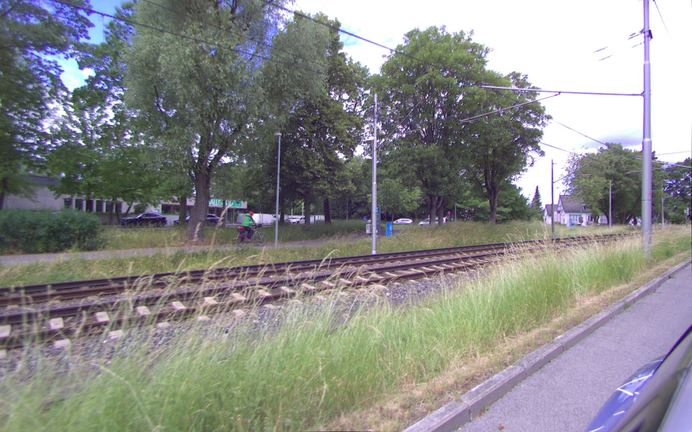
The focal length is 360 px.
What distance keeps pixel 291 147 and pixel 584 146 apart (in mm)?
46671

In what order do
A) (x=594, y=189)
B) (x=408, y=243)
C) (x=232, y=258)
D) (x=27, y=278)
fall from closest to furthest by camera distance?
(x=27, y=278) → (x=232, y=258) → (x=408, y=243) → (x=594, y=189)

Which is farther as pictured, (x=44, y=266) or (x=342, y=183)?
(x=342, y=183)

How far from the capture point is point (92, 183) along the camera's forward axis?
115 ft

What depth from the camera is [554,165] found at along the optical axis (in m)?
36.8

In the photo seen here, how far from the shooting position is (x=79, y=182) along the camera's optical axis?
3462cm

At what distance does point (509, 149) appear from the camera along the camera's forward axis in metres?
35.9

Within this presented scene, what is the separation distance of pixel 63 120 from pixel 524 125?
44.0 meters

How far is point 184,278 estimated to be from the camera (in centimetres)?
1063

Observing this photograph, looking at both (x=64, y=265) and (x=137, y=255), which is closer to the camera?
(x=64, y=265)

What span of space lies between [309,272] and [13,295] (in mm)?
7045

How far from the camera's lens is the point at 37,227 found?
15187mm

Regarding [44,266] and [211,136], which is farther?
[211,136]

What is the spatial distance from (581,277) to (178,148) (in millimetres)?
17452

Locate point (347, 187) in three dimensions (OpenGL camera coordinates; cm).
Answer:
(40, 160, -2442)

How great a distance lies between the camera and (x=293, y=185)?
27.7 m

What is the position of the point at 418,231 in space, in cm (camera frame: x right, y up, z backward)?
(587, -143, -2705)

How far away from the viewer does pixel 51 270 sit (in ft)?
36.5

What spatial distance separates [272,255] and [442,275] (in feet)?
30.8

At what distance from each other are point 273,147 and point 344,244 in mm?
9662

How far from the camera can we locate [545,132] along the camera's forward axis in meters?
33.9

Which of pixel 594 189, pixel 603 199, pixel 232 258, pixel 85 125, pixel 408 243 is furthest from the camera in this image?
pixel 603 199

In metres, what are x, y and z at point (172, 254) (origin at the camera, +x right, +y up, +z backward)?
(-7.01, -1.71, -14.79)
